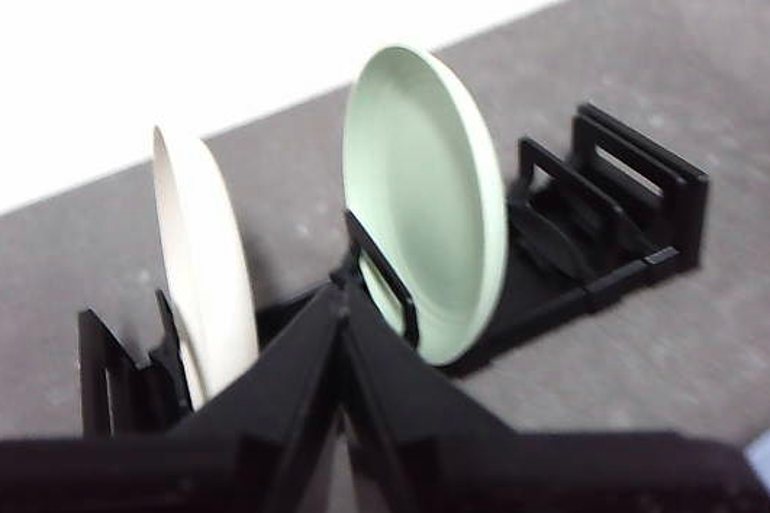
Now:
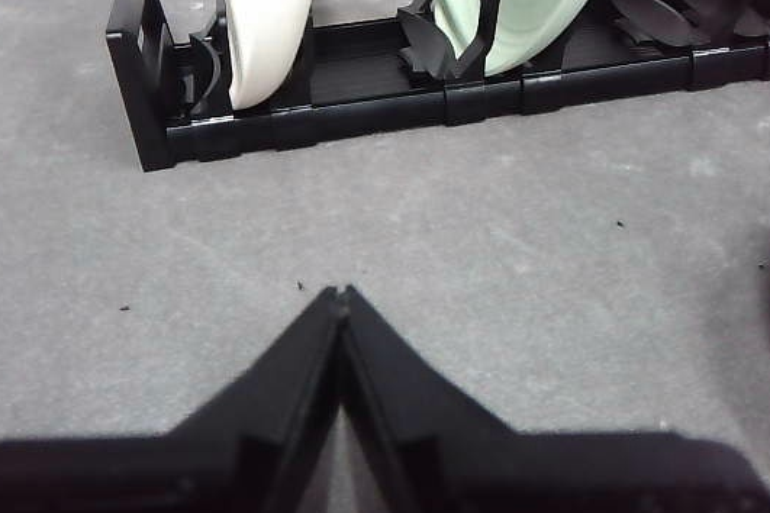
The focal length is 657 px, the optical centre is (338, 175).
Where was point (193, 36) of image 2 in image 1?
[152, 356]
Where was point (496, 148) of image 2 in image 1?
hidden
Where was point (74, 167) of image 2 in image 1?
out of view
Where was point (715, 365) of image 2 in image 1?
out of view
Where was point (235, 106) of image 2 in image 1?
hidden
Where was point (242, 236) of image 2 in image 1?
out of view
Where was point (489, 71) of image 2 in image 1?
[423, 359]
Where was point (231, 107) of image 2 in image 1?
hidden
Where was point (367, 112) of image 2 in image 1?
hidden
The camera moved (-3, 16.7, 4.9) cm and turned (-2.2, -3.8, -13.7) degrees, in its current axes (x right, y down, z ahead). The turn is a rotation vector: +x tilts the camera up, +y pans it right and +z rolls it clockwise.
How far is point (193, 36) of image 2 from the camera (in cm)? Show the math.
In image 1: (152, 356)
Lens distortion: small
With the camera's turn undone = (152, 356) rotated by (2.2, 3.8, 13.7) degrees = (166, 284)
Parallax in y = 284 - 36 = 248 px
Pixels from centre = 284 - 175 = 109 px
Depth = (focal length · move down - pixels from centre · move ahead) / parallax = (657 · 16.7 - 109 · 4.9) / 248 = (10971.9 - 534.1) / 248 = 10437.8 / 248 = 42.1 cm
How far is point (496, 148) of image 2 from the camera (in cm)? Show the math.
In image 1: hidden, so can't triangulate
Depth by eye ≈ 35.0 cm
